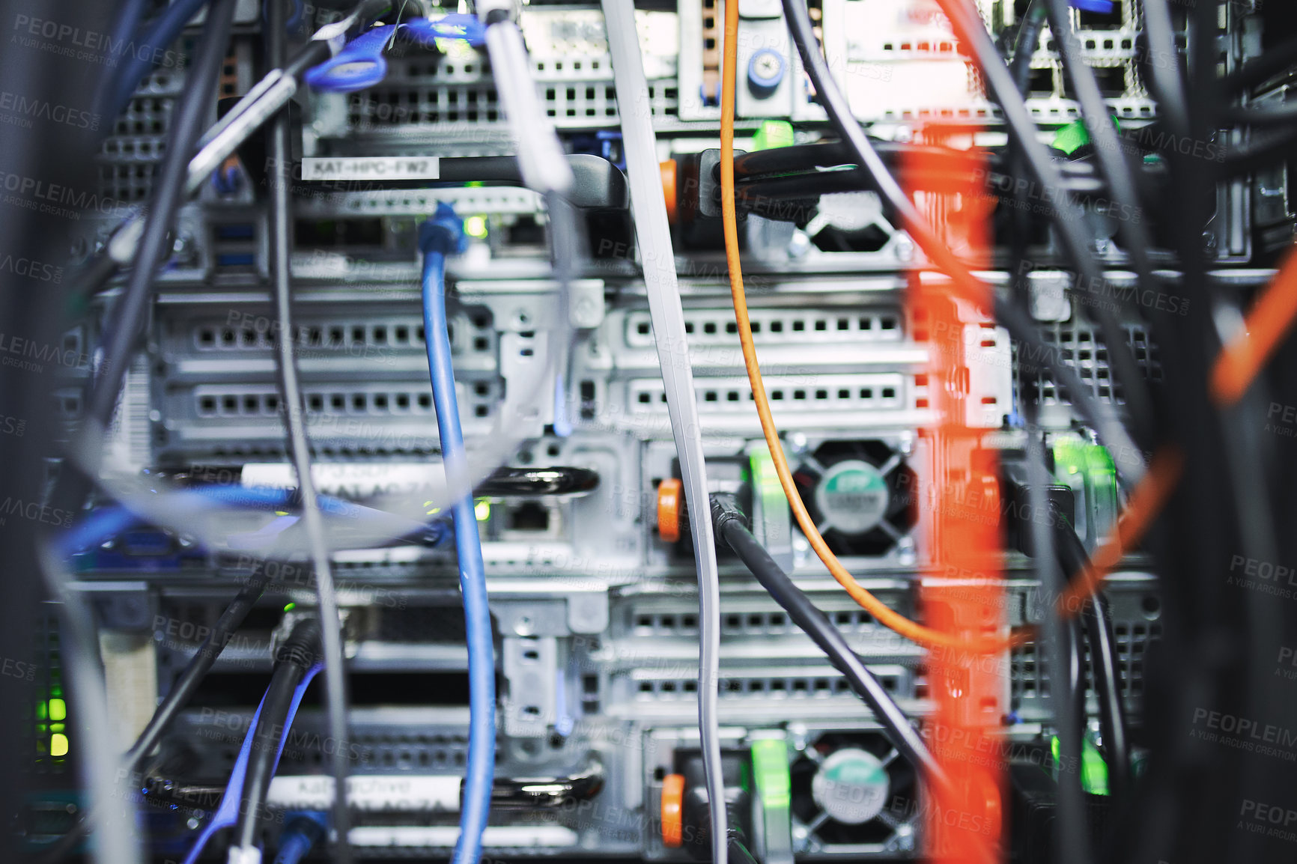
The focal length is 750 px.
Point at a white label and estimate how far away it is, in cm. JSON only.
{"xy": [350, 478], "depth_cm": 21.7}
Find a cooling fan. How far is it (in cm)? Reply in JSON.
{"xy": [859, 496], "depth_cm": 22.9}
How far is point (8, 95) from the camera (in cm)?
14.8
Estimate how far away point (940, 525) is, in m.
0.23
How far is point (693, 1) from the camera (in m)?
0.23
